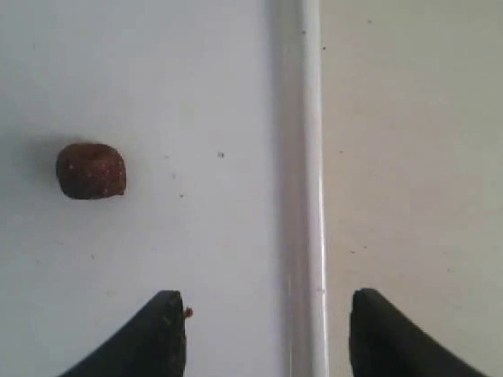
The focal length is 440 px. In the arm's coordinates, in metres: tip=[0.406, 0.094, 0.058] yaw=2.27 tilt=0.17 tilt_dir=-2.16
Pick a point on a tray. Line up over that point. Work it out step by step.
Tray: at (203, 87)
Going straight down, the gripper lands at: (273, 241)
Offset right in the image ≈ -0.031 m
Offset up in the image ≈ 0.064 m
Image right, in the arm's axes = (cos(yaw), sin(yaw)) = (cos(2.27), sin(2.27)) = (-0.644, 0.765)
Image up, in the arm's axes = (-sin(yaw), cos(yaw)) = (-0.765, -0.644)
Move = offset right × image right + offset up × image up = -0.031 × (-0.644, 0.765) + 0.064 × (-0.765, -0.644) = (-0.029, -0.065) m
Target = tip + move = (0.406, 0.094) + (-0.029, -0.065) = (0.377, 0.029) m
Distance to move = √((-0.029)² + (-0.065)²) = 0.071 m
Lined up before the move (within 0.02 m)? 0.071 ≥ 0.02, so no
